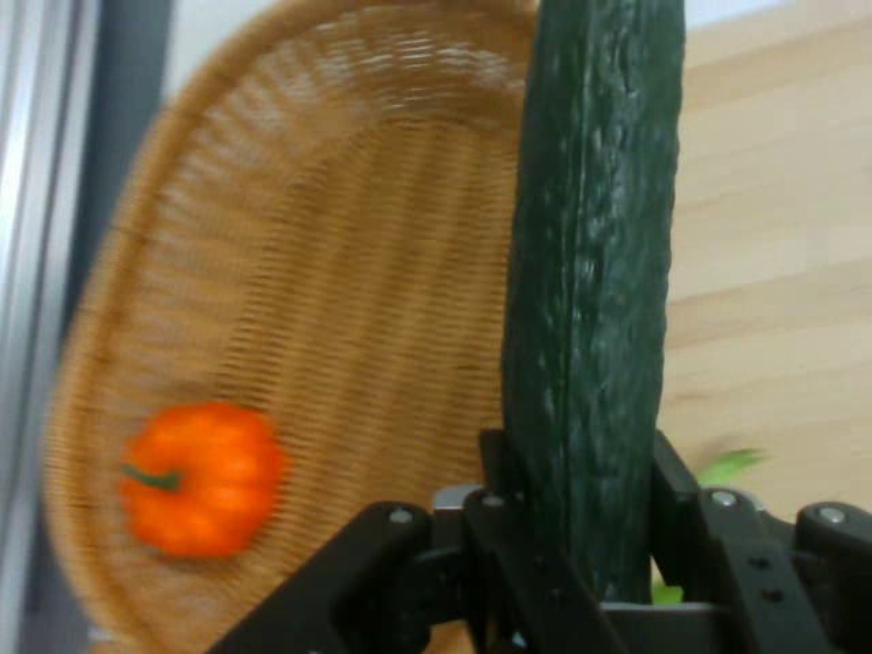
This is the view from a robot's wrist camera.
measured distance the orange-red vegetable at pixel 205,463 to the basket at pixel 301,269 - 4.9 inches
the orange-red vegetable real width - 2.9 inches
distance camera to the orange-red vegetable - 15.5 inches
